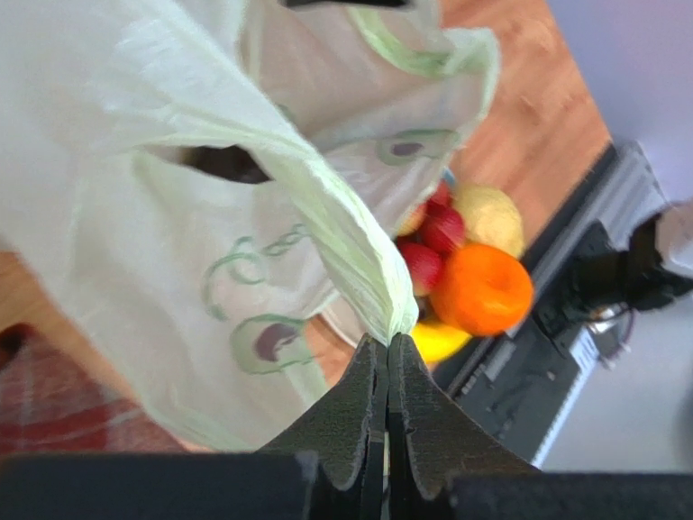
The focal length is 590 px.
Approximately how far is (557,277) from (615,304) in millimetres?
70

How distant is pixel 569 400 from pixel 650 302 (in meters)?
0.14

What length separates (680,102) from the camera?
2.549ft

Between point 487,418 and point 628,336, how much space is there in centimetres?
29.0

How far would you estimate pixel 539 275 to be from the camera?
0.64 metres

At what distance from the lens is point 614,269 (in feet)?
2.02

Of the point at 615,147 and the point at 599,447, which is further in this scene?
the point at 615,147

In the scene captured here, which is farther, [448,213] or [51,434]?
[448,213]

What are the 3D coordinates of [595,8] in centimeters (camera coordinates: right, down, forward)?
(33.8, -34.1, 77.3)

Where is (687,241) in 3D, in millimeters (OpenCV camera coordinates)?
(310, -17, 508)

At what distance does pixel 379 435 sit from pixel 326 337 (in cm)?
36.9

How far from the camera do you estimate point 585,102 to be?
779mm

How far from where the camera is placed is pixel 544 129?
706 millimetres

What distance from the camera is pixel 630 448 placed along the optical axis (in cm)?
68.5

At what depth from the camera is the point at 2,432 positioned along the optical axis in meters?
0.28

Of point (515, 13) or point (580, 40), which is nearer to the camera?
point (515, 13)

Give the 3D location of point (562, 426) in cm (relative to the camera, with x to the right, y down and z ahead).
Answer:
(23.5, 18.1, 61.1)

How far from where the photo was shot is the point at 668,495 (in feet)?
0.10

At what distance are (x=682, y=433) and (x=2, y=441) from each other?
81.3cm

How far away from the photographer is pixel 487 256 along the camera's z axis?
45.5cm

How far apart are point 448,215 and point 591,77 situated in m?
0.53

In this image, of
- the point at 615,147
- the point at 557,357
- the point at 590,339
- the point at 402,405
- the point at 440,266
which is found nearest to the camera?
the point at 402,405

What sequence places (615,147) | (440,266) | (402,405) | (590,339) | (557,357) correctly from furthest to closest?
1. (615,147)
2. (590,339)
3. (557,357)
4. (440,266)
5. (402,405)
